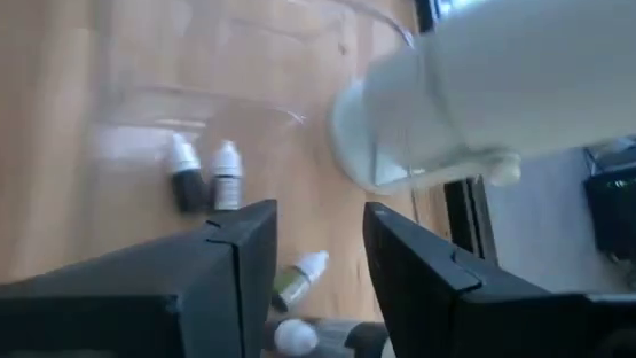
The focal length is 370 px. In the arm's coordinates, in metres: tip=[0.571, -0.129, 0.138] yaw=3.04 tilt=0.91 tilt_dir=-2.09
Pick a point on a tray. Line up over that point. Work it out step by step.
Tray: pixel (205, 176)
Where the gripper would land: (202, 273)
Offset right in the picture: about -0.006 m
Offset up in the picture: about 0.059 m
Picture right, in the arm's axes = (cos(yaw), sin(yaw)) = (cos(3.04), sin(3.04)) = (-0.995, 0.101)
Picture up, in the arm's axes = (-sin(yaw), cos(yaw)) = (-0.101, -0.995)
Move = offset right * picture right + offset up * picture up = -0.006 * (-0.995, 0.101) + 0.059 * (-0.101, -0.995) = (0.000, -0.059) m
Goal = tip + move = (0.571, -0.129) + (0.000, -0.059) = (0.571, -0.188) m
Length of the move = sqrt(0.000^2 + (-0.059)^2) = 0.059 m
Lined up already (within 0.02 m)? 0.059 >= 0.02, so no
